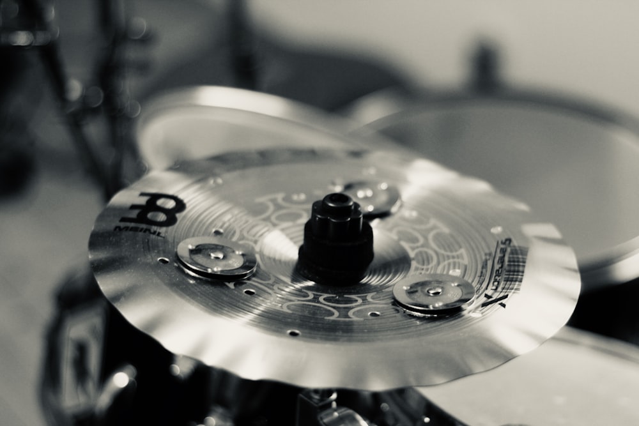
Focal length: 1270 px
Input: In the real world which is larger: the rivet jingle disc at (433,294) or the silver metal disc at (331,313)?
Output: the silver metal disc
Input: In the actual world, the silver metal disc at (331,313) is how far from the rivet jingle disc at (433,294)?
Output: 6.5 cm
